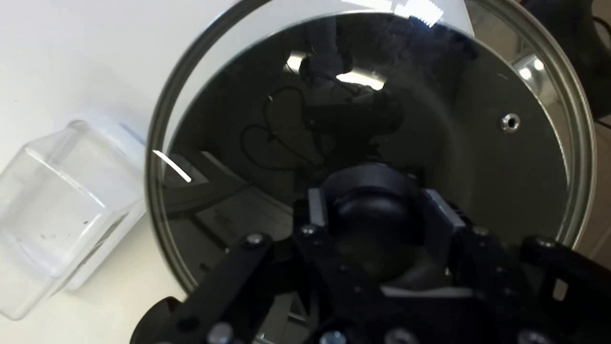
Query: How much deeper does the knob located at column 369, row 184 sit in the image than pixel column 325, row 258?
Result: Looks like 0.058 metres.
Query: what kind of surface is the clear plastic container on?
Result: it's on a plain white surface, like a tabletop.
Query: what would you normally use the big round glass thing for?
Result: it's a lid, normally used to cover a pot or pan while cooking.
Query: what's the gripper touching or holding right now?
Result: it looks like it has the black knob of a glass lid between its fingers.
